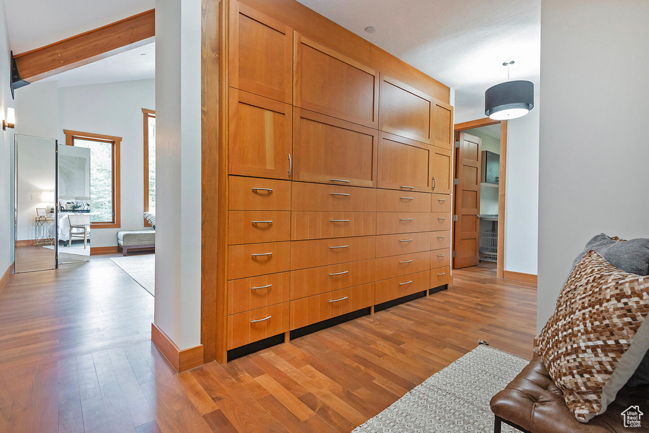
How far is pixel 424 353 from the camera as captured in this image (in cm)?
205

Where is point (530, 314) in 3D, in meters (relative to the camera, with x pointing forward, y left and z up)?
(2.93, -1.95, -0.92)

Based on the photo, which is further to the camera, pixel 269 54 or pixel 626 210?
pixel 269 54

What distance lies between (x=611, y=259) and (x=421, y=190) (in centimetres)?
233

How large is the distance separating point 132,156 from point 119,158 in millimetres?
246

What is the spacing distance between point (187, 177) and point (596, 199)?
223 centimetres

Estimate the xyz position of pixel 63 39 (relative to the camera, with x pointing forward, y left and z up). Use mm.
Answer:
(3543, 2991, 2028)

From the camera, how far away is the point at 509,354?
2.04 m

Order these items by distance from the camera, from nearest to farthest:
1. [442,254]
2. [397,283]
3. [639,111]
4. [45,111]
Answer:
[639,111] → [397,283] → [442,254] → [45,111]

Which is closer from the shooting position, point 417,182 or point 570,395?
point 570,395

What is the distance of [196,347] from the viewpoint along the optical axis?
1.82 m

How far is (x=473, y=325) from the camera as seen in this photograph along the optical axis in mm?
2580

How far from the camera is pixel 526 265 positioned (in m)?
4.38

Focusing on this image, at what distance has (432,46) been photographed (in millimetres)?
3014

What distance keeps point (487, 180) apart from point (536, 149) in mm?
2338

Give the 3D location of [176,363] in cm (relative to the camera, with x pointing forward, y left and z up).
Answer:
(177, 85, -84)

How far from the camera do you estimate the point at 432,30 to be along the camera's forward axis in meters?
2.77

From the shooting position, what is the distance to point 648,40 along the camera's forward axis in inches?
58.2

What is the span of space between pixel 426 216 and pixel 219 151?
7.85 feet

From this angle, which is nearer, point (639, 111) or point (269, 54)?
point (639, 111)

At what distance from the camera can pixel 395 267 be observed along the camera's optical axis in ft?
10.0

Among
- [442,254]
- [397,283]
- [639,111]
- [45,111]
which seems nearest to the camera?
[639,111]

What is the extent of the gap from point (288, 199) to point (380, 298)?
1394 millimetres
